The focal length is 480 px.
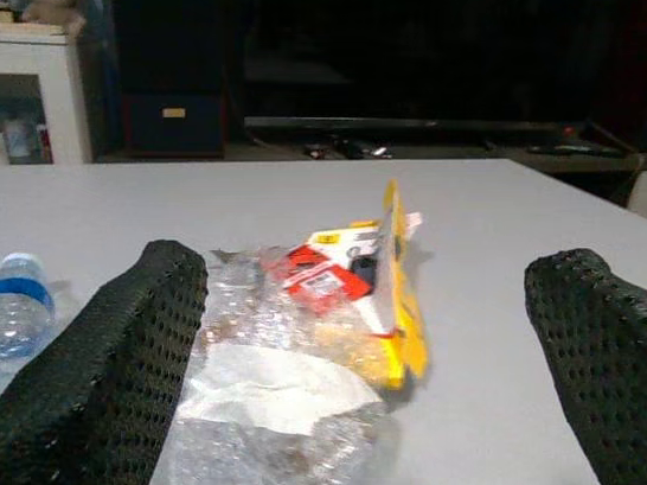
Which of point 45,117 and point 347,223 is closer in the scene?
point 347,223

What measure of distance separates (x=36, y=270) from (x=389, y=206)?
0.293 metres

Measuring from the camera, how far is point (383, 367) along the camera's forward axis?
293 millimetres

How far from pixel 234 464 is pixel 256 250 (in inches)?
9.99

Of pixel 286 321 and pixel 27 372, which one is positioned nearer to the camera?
pixel 27 372

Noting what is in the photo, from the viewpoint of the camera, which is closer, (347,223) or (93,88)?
(347,223)

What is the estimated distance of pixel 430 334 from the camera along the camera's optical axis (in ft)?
1.206

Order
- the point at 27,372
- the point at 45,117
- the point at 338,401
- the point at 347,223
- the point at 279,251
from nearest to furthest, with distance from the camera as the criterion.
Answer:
the point at 27,372, the point at 338,401, the point at 279,251, the point at 347,223, the point at 45,117

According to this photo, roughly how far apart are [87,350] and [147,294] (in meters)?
0.013

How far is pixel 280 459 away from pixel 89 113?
3.618 feet

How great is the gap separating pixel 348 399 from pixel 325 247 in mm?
199

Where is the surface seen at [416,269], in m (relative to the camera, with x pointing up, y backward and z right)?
(-0.026, -0.464, 0.091)

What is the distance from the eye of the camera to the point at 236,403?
239 millimetres

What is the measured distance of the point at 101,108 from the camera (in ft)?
3.825

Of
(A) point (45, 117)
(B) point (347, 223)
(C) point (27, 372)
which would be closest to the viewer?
(C) point (27, 372)

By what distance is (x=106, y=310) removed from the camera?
7.1 cm

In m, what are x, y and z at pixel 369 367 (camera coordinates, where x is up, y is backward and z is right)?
(-0.073, -0.285, 0.027)

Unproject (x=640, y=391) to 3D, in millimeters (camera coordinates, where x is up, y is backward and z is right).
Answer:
(-21, -68, 45)

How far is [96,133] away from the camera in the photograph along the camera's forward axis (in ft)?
3.762

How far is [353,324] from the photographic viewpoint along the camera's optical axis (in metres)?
0.312

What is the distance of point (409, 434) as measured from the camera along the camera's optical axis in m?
0.278

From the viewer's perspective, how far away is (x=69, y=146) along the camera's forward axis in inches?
42.63

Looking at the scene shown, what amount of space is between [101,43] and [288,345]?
3.893 ft
